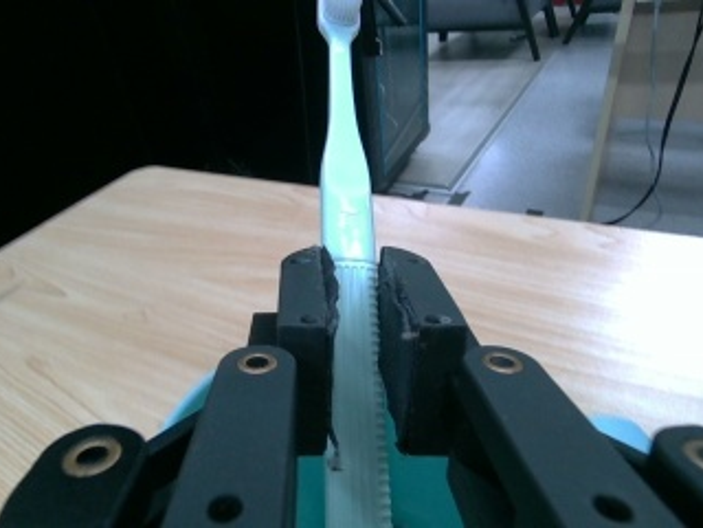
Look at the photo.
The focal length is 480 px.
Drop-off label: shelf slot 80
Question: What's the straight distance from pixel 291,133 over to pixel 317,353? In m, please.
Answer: 1.342m

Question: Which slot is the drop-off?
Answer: Slot 80

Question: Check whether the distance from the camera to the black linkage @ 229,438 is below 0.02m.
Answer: Nope

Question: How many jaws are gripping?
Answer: Two jaws

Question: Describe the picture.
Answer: A black gripper holds a pale toothbrush upright over a light wood-patterned table, with a floor and furniture legs behind.

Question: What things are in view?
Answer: A toothbrush, a black gripper, a table, a teal object, furniture legs and a cable.

